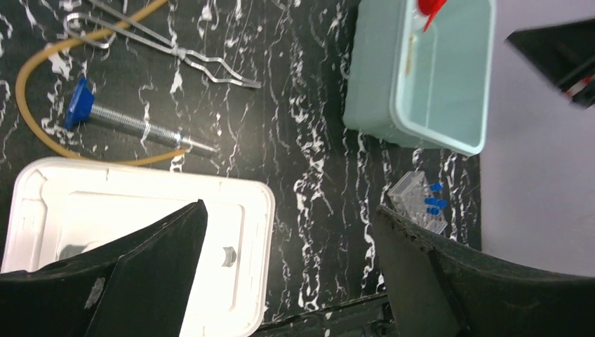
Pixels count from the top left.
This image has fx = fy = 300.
Question: What is the distance between the camera and the amber rubber tubing at (67,43)?
Answer: 33.5 centimeters

Question: how far left or right do the fingers have to go to be in line with the blue cap at (83,98)
Answer: 21.2 centimeters left

Question: Suppose you drive the end effector forward by 20 centimeters. Would you still come up short of the blue cap at (83,98)? Reply YES or NO.
Answer: NO

Question: What's the sideways correction so the jaws line up with the amber rubber tubing at (67,43)?
Answer: 24.9 centimeters left

